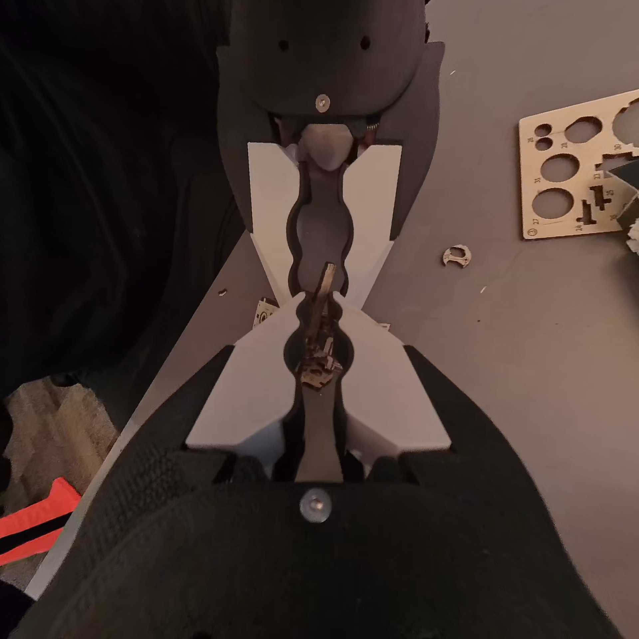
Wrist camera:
> In terms of distance from the camera, does the thin flat wooden strip at column 326, row 280 exceed the point at column 478, row 213? Write 1 for yes and 0 for no.
0
> I want to know how far the point at column 542, row 310 is from the camera. Use meters.
roughly 0.170 meters
> depth from camera for the punched-out parts sheet at column 580, row 176
Use meters.
roughly 0.169 meters
> Nearer to camera: the point at column 18, row 146, or the point at column 267, row 369?
the point at column 267, row 369
> For my depth test, please say which of the point at column 449, row 203 and the point at column 152, row 236 is the farther object.
the point at column 152, row 236
